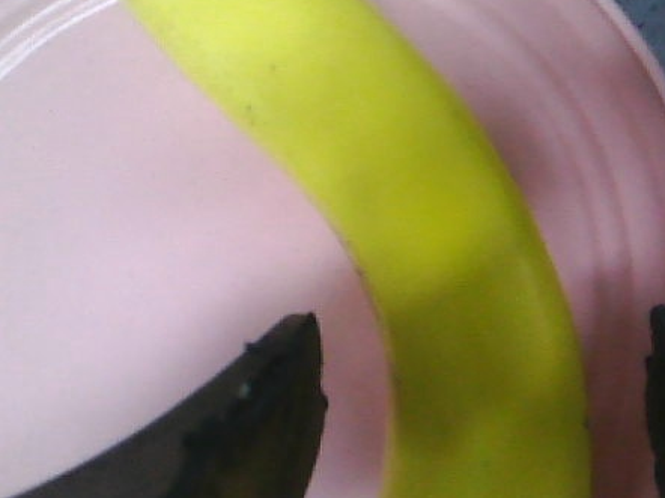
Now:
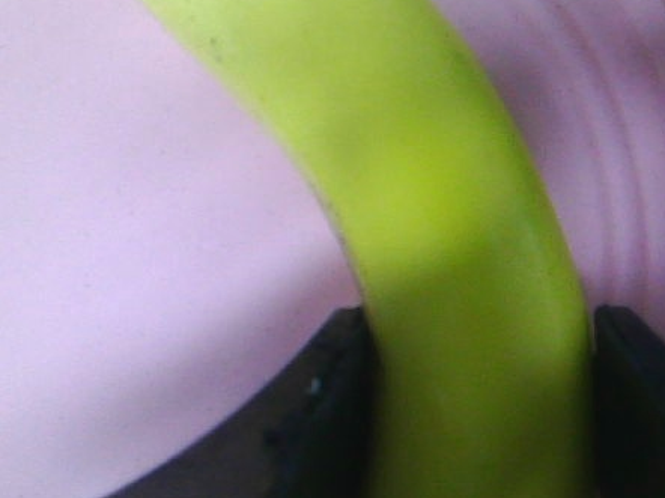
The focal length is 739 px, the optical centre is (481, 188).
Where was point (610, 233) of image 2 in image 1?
[599, 269]
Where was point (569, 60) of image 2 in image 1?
[558, 116]
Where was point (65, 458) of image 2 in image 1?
hidden
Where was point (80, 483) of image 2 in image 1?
hidden
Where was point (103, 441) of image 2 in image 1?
hidden
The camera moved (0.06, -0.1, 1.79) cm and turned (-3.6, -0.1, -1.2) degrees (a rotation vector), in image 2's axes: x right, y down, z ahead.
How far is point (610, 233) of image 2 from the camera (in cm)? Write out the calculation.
Match in image 1: (599, 269)
Lens distortion: small
With the camera's turn undone = (599, 269) rotated by (3.6, 0.1, 1.2) degrees = (599, 225)
Disparity in x = 599 - 610 = -11 px
Pixels from centre = 599 - 481 = 118 px
Depth = (focal length * move right - pixels from centre * move ahead) / disparity = (739 * 0.06 - 118 * 1.79) / (-11) = (44.34 - 211.22) / (-11) = -166.88 / (-11) = 15.2 cm
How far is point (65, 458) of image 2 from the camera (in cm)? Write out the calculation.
Match in image 1: hidden, so can't triangulate
Depth ~ 14.0 cm
